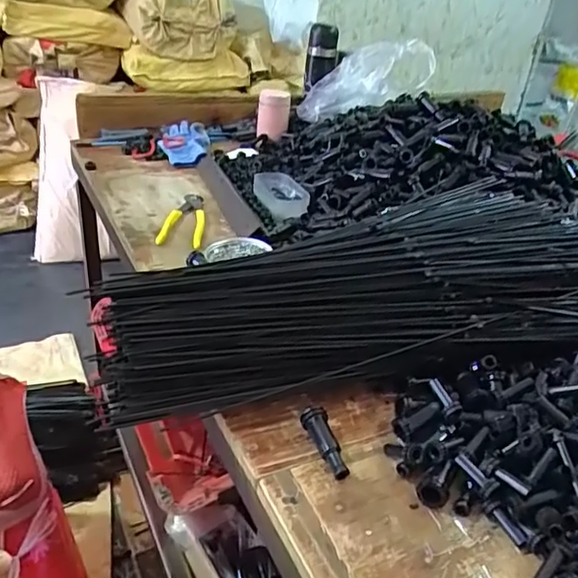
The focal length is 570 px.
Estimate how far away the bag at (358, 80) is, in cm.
113.4
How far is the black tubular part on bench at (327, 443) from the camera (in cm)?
48.9
